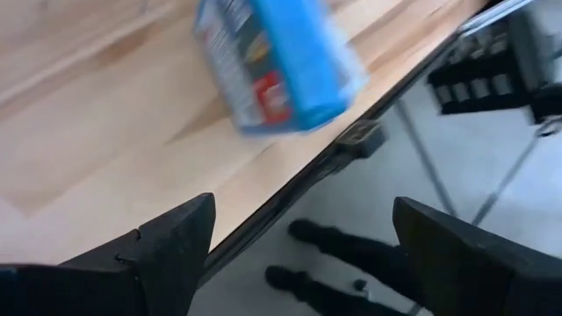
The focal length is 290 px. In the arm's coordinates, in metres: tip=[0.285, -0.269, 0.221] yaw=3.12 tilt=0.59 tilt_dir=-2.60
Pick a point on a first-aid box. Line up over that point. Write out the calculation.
First-aid box: pixel (290, 75)
Spot straight below the gripper: (190, 170)
Error right in the picture ≈ 0.033 m
Error up in the picture ≈ 0.070 m
Picture right, in the arm's axes = (cos(yaw), sin(yaw)) = (cos(3.12), sin(3.12)) = (-1.000, 0.022)
Picture up, in the arm's axes = (-sin(yaw), cos(yaw)) = (-0.022, -1.000)
Move = error right · picture right + error up · picture up = 0.033 · (-1.000, 0.022) + 0.070 · (-0.022, -1.000) = (-0.035, -0.069) m
New position = tip + move = (0.285, -0.269) + (-0.035, -0.069) = (0.250, -0.338) m
Distance to move = √((-0.035)² + (-0.069)²) = 0.077 m
Already lined up (within 0.02 m)? 0.077 ≥ 0.02, so no
